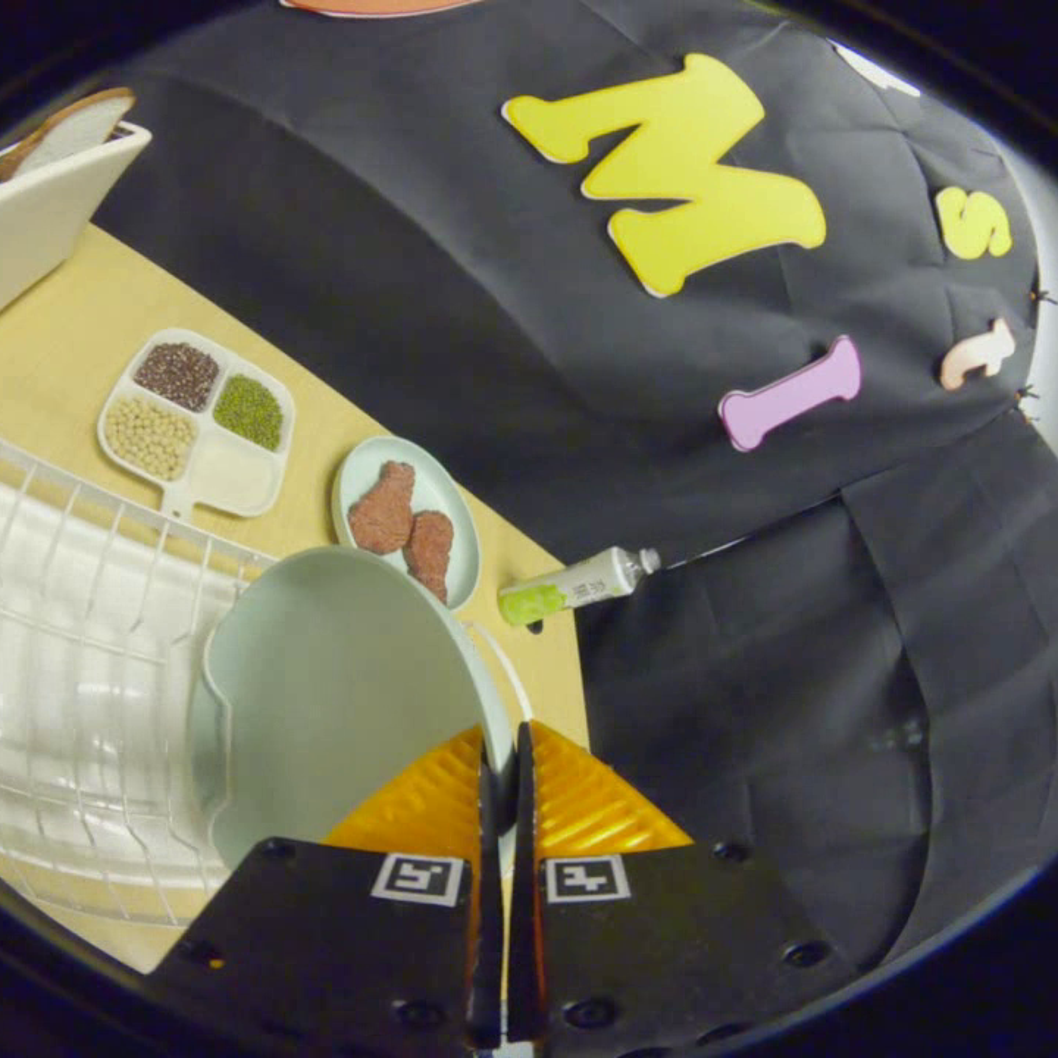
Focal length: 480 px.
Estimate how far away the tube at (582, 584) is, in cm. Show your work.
Actual size ≈ 20.7 cm
Edges: (502, 611), (661, 558)
Size in pixels = sqrt((661 - 502)^2 + (611 - 558)^2) = 168 px
Depth = focal length * actual size / size in pixels = 480 * 20.7 / 168 = 59.1 cm
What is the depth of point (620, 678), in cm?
101.3
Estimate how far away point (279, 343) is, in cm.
48.1
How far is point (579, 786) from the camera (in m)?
0.098
